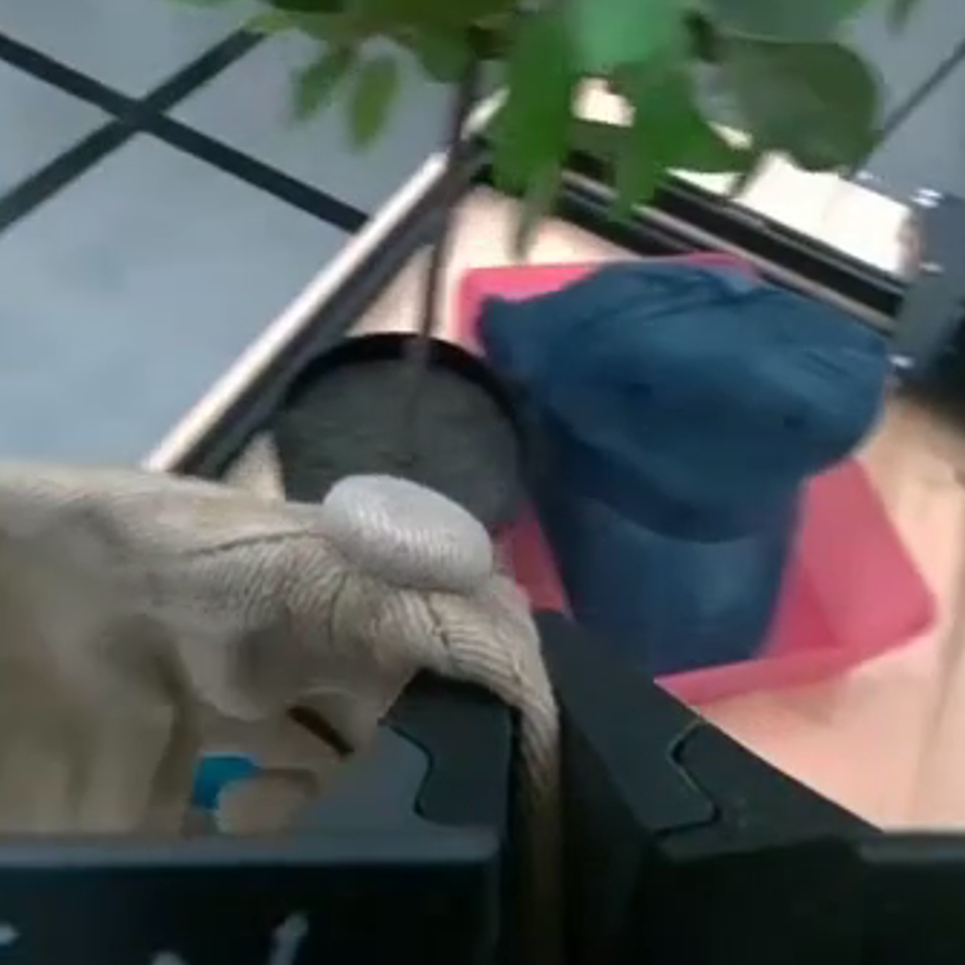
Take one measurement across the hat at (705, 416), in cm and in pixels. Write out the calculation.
Real span ≈ 19.3 cm
Endpoints: (660, 262), (768, 630)
Span in pixels = sqrt((768 - 660)^2 + (630 - 262)^2) = 384 px
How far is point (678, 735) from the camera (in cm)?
7.3
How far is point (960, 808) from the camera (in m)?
0.459
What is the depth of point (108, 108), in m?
2.050
